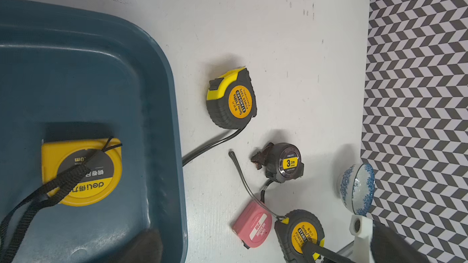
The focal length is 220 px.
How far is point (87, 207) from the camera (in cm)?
22.0
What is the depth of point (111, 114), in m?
0.231
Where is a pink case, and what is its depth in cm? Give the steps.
Position in the image: (252, 226)
Edges: (239, 216), (266, 236)
Span in the image = √((266 - 239)² + (236 - 216)²) = 34 px
Actual span ≈ 5.4 cm
Depth = focal length · actual span / span in the image = 220 · 5.4 / 34 = 34.9 cm
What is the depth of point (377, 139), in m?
0.695
